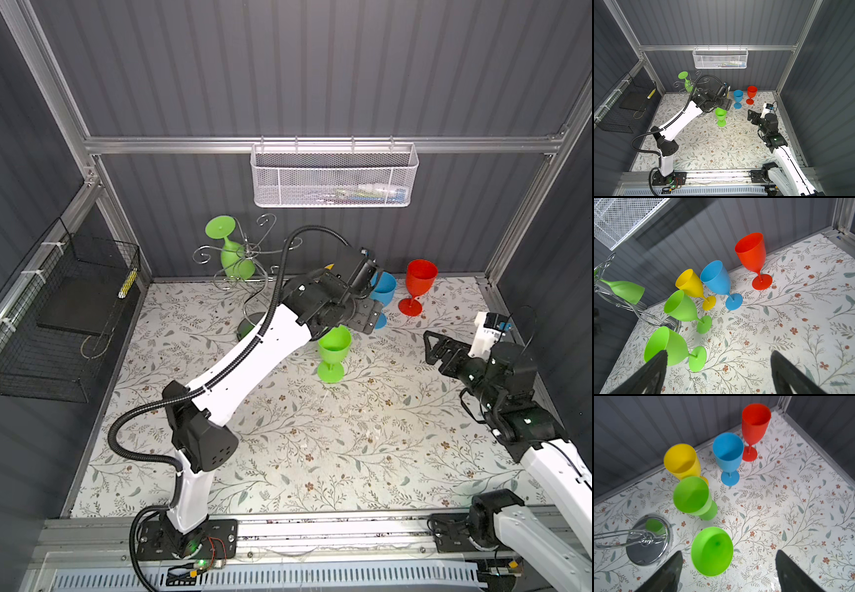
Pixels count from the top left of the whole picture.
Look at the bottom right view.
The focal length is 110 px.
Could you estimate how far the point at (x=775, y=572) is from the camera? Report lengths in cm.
33.2 cm.
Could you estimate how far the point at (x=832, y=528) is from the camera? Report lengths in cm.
35.7 cm.
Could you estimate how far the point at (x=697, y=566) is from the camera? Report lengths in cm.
21.2 cm.
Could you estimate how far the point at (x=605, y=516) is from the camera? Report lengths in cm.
42.7 cm.
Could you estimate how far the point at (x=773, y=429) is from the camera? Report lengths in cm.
50.1 cm.
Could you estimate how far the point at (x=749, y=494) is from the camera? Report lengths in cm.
41.5 cm.
